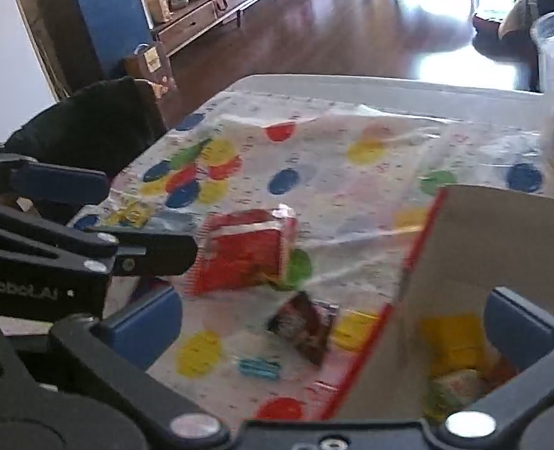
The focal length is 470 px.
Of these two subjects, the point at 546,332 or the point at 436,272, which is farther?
the point at 436,272

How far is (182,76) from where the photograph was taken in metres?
2.796

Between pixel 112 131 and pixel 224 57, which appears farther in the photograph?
pixel 224 57

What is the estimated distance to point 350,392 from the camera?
240 mm

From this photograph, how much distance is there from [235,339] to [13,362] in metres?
0.340

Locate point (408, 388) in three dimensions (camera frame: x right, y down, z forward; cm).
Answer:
(9.5, 12.5, 32.8)

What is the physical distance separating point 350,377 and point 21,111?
212.0 cm

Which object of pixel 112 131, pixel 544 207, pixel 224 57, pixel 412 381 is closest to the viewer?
pixel 544 207

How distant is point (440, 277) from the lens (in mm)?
384

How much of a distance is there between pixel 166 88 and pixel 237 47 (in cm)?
78.0

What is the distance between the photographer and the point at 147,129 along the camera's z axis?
2.936ft

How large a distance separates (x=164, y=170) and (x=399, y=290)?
42.6cm

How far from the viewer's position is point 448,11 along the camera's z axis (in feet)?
9.448

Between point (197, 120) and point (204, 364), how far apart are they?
42.5 centimetres

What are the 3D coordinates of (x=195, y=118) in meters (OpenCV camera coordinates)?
(-0.128, -0.163, 0.711)

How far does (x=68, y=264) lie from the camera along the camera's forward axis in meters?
0.133

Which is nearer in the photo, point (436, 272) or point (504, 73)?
point (436, 272)

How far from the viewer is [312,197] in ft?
1.704

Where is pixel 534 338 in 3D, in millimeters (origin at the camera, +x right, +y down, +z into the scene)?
(56, 26, 90)

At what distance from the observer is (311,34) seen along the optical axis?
2.963 metres

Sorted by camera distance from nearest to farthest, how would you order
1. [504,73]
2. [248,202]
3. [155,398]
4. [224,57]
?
1. [155,398]
2. [248,202]
3. [504,73]
4. [224,57]

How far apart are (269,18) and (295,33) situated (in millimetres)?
477

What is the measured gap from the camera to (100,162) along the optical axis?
32.99 inches
